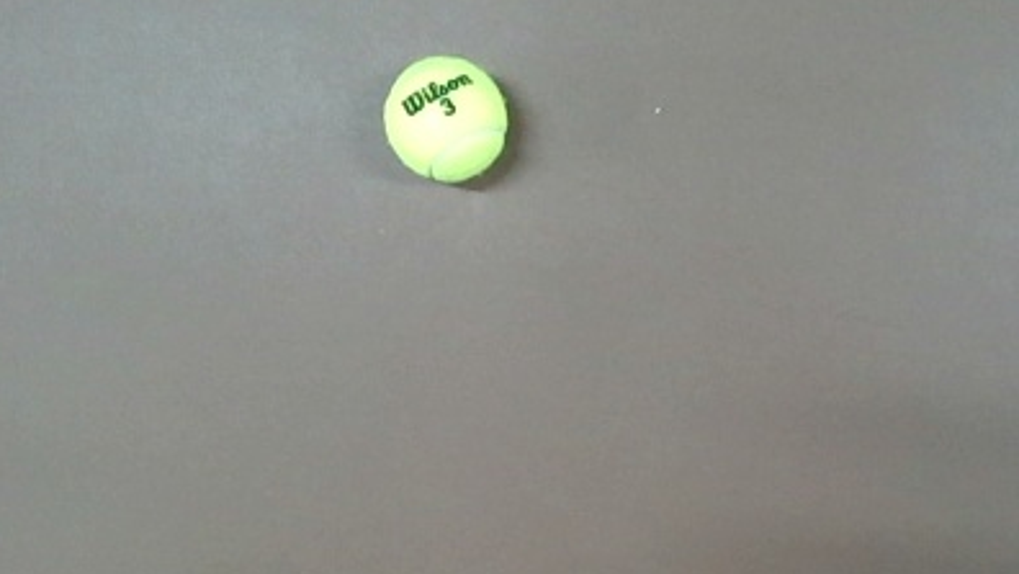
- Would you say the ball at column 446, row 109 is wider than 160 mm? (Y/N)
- N
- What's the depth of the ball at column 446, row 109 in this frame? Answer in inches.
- 21.4 in
